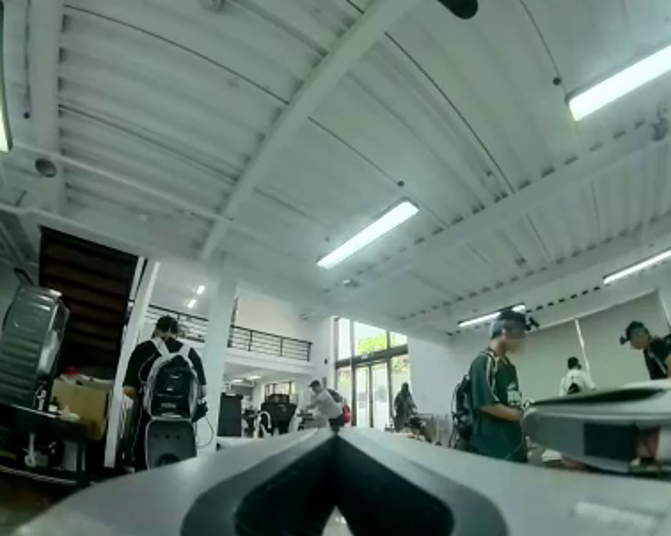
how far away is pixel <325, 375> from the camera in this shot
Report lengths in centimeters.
518.7 centimeters
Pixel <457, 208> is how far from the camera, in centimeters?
236.5 centimeters
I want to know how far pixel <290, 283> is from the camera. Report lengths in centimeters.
351.4 centimeters
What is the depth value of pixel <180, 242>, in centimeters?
268.4 centimeters
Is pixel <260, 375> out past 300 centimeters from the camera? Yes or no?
Yes
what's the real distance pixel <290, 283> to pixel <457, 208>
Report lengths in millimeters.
2214 millimeters
